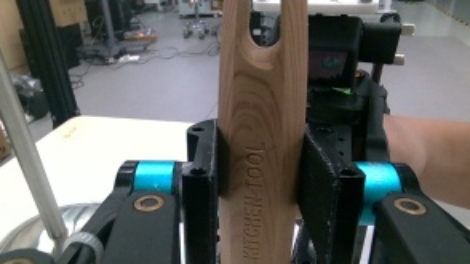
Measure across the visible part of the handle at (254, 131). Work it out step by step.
Physical size ≈ 2.2 cm
Edge pixels: (221, 130), (303, 134)
Size in the image = √((303 − 221)² + (134 − 130)²) = 82 px
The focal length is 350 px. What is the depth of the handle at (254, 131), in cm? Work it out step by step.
Depth = focal length × physical size ÷ size in the image = 350 × 2.2 ÷ 82 = 9.4 cm
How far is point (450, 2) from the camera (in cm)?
479.2
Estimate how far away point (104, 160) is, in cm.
53.2
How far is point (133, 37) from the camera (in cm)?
364.9
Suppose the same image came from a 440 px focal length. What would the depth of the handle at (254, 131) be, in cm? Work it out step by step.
Depth = focal length × physical size ÷ size in the image = 440 × 2.2 ÷ 82 = 11.8 cm
